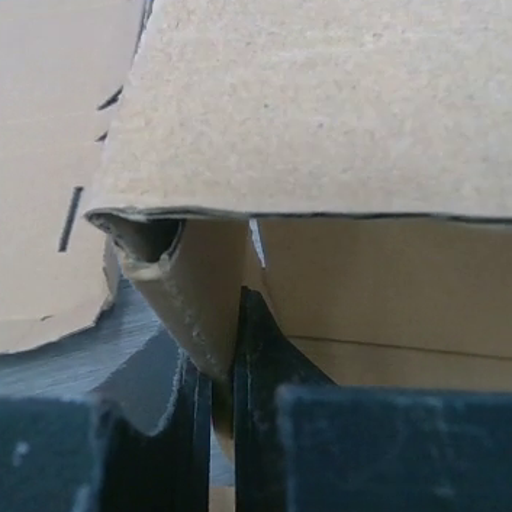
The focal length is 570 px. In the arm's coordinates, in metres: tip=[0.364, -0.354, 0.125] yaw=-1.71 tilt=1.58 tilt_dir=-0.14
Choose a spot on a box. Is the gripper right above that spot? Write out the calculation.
Box: pixel (441, 99)
Spot straight below the gripper: (222, 306)
Offset right in the image ≈ 0.043 m
Offset up in the image ≈ -0.020 m (as if seen from straight overhead; perspective puts the point's pixel above the landing spot)
Image right, in the arm's axes = (cos(yaw), sin(yaw)) = (cos(-1.71), sin(-1.71)) = (-0.139, -0.990)
Image up, in the arm's axes = (-sin(yaw), cos(yaw)) = (0.990, -0.139)
Move = offset right × image right + offset up × image up = 0.043 × (-0.139, -0.990) + (-0.020) × (0.990, -0.139) = (-0.026, -0.040) m
Goal = tip + move = (0.364, -0.354) + (-0.026, -0.040) = (0.338, -0.394) m
Distance to move = √((-0.026)² + (-0.040)²) = 0.048 m
Lined up (within 0.02 m)? 0.048 ≥ 0.02, so no
